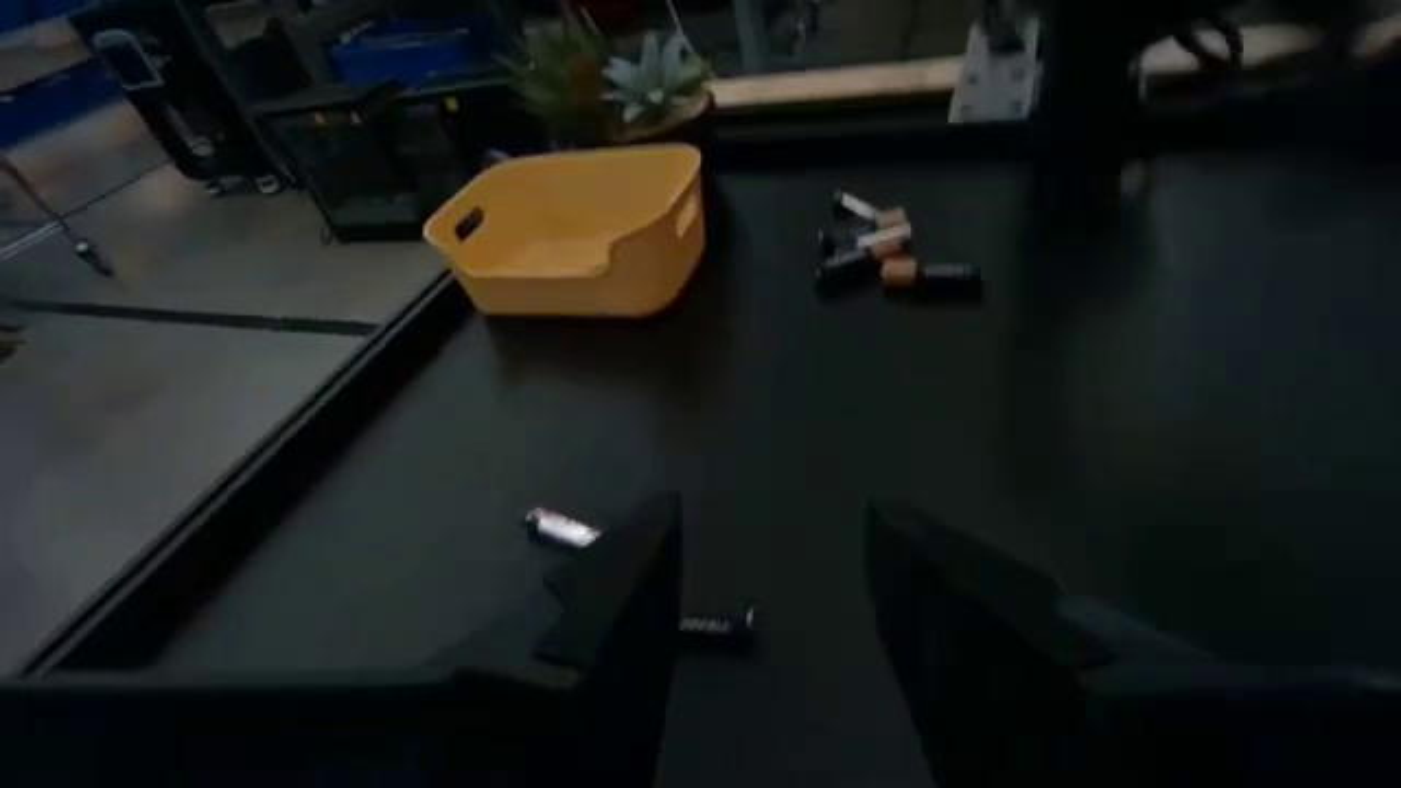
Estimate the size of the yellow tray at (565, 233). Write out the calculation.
Actual size ~ 15.9 cm
Edge pixels: (432, 244), (703, 227)
Apparent size = sqrt((703 - 432)**2 + (244 - 227)**2) = 272 px
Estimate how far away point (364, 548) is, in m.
0.310
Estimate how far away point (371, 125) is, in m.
2.402
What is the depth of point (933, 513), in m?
0.260
